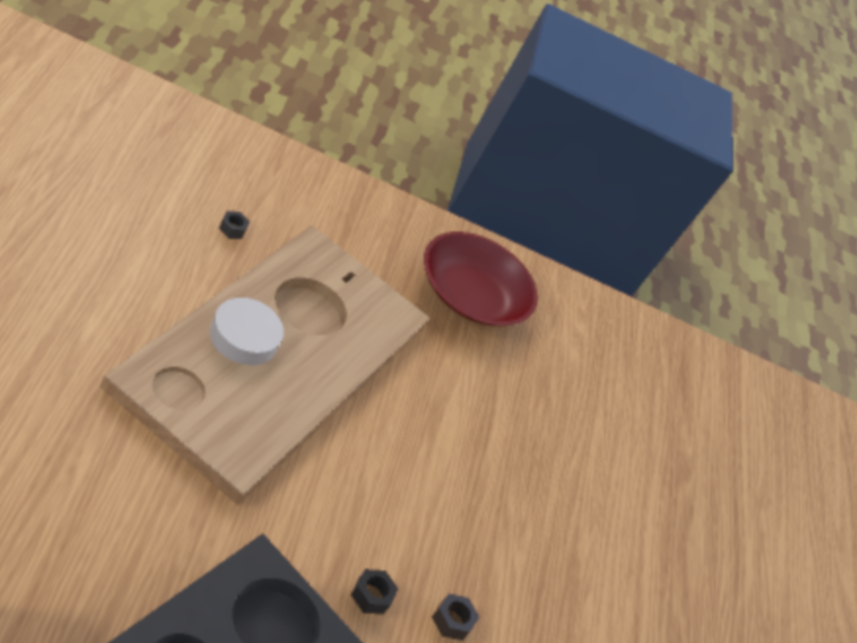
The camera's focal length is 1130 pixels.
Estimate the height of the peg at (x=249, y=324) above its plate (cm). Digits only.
1.1

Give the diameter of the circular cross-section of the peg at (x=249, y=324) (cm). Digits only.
3.9

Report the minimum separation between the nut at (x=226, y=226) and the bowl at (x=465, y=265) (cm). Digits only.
11.2

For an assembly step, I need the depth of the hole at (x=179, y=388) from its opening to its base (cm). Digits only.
0.4

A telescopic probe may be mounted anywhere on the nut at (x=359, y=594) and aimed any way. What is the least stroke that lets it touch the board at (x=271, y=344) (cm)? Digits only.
6.9

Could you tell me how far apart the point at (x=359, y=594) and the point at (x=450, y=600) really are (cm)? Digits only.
4.8

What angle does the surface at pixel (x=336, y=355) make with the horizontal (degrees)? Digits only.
0

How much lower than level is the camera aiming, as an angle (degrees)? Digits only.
41

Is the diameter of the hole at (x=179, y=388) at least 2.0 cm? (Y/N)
Y.

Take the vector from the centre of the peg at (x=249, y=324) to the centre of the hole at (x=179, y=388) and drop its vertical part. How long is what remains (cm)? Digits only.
5.6

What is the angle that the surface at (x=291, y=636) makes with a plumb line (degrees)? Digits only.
90

